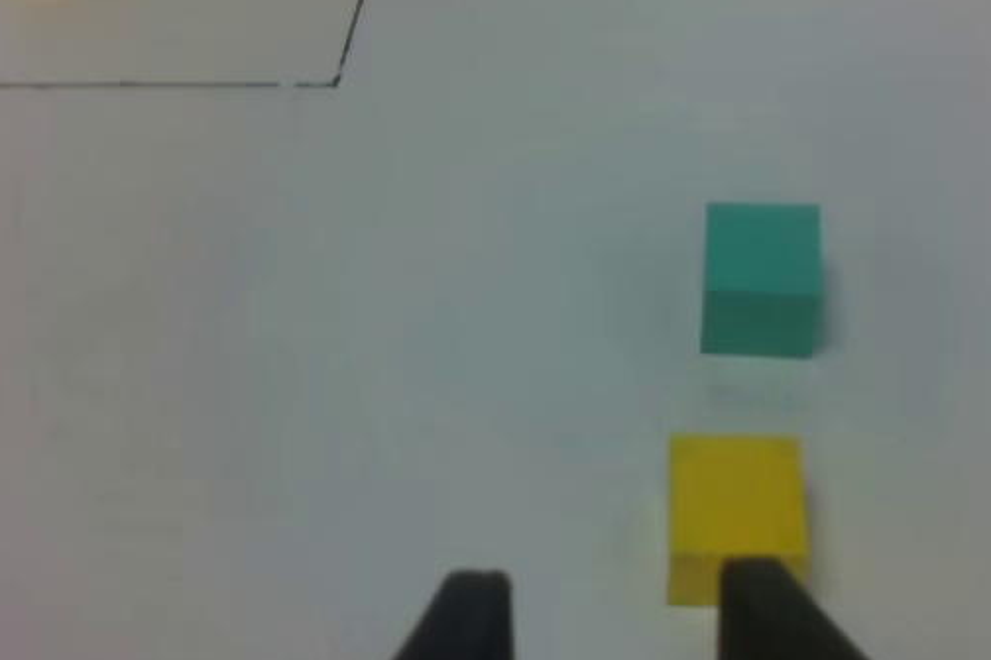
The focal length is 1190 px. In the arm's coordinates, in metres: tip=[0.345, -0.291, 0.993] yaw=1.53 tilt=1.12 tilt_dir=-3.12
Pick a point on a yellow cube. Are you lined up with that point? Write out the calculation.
Yellow cube: at (738, 509)
Where the gripper would land if lowered straight down: below the picture
Offset right in the picture ~ 0.033 m
Offset up in the picture ~ 0.137 m
Picture right, in the arm's axes = (cos(yaw), sin(yaw)) = (cos(1.53), sin(1.53)) = (0.041, 0.999)
Picture up, in the arm's axes = (-sin(yaw), cos(yaw)) = (-0.999, 0.041)
Move = offset right * picture right + offset up * picture up = 0.033 * (0.041, 0.999) + 0.137 * (-0.999, 0.041) = (-0.136, 0.039) m
Target = tip + move = (0.345, -0.291) + (-0.136, 0.039) = (0.209, -0.252) m
Distance to move = sqrt((-0.136)**2 + 0.039**2) = 0.141 m
Lined up (within 0.02 m)? 0.141 >= 0.02, so no
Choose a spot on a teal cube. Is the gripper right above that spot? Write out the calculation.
Teal cube: at (761, 275)
Where the gripper would land if lowered straight down: below the picture
Offset right in the picture ~ 0.051 m
Offset up in the picture ~ 0.224 m
Picture right, in the arm's axes = (cos(yaw), sin(yaw)) = (cos(1.53), sin(1.53)) = (0.041, 0.999)
Picture up, in the arm's axes = (-sin(yaw), cos(yaw)) = (-0.999, 0.041)
Move = offset right * picture right + offset up * picture up = 0.051 * (0.041, 0.999) + 0.224 * (-0.999, 0.041) = (-0.222, 0.060) m
Target = tip + move = (0.345, -0.291) + (-0.222, 0.060) = (0.123, -0.231) m
Distance to move = sqrt((-0.222)**2 + 0.060**2) = 0.230 m
Lined up (within 0.02 m)? 0.230 >= 0.02, so no
